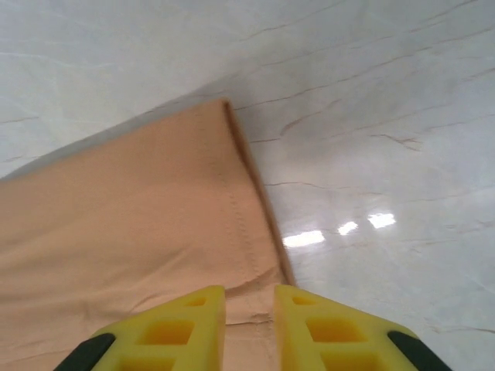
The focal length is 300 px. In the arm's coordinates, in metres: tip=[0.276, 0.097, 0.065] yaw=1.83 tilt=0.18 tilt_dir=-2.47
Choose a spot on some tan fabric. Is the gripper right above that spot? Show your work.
Tan fabric: pixel (155, 216)
Going straight down, the gripper lands at: (256, 226)
Gap right in the image ≈ -0.050 m
Gap up in the image ≈ 0.004 m
Image right, in the arm's axes = (cos(yaw), sin(yaw)) = (cos(1.83), sin(1.83)) = (-0.256, 0.967)
Image up, in the arm's axes = (-sin(yaw), cos(yaw)) = (-0.967, -0.256)
Move = gap right * image right + gap up * image up = -0.050 * (-0.256, 0.967) + 0.004 * (-0.967, -0.256) = (0.009, -0.049) m
New position = tip + move = (0.276, 0.097) + (0.009, -0.049) = (0.285, 0.048) m
Length of the move = sqrt(0.009^2 + (-0.049)^2) = 0.050 m
Lined up (within 0.02 m)? 0.050 >= 0.02, so no
